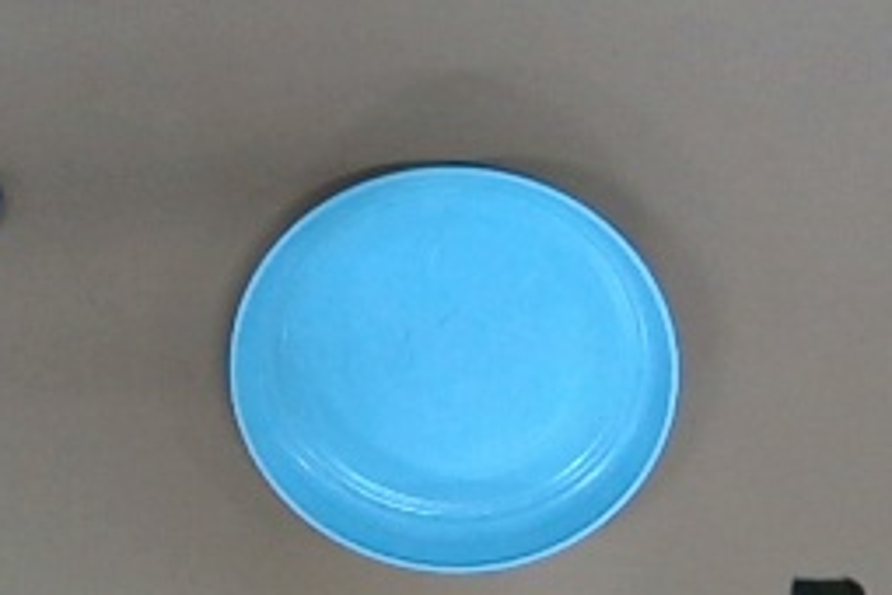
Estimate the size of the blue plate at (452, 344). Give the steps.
Physical size ~ 19.6 cm
Opposite edges: (232, 371), (676, 371)
Size in pixels = 676 - 232 = 444 px
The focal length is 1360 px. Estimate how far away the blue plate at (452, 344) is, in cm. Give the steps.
Distance from the camera = focal length * physical size / size in pixels = 1360 * 19.6 / 444 = 60.0 cm
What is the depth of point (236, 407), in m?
0.629
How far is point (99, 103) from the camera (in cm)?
59.1
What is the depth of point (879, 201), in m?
0.596
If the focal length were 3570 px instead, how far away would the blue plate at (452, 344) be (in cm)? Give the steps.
Distance from the camera = focal length * physical size / size in pixels = 3570 * 19.6 / 444 = 157.6 cm
